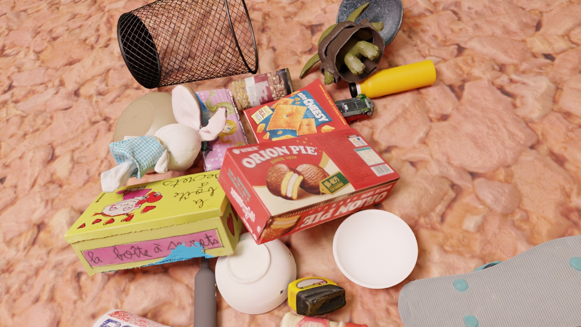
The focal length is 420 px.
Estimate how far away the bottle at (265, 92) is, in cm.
75.3
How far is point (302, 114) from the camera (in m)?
0.670
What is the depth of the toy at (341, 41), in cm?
73.2
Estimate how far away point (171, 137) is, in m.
0.576
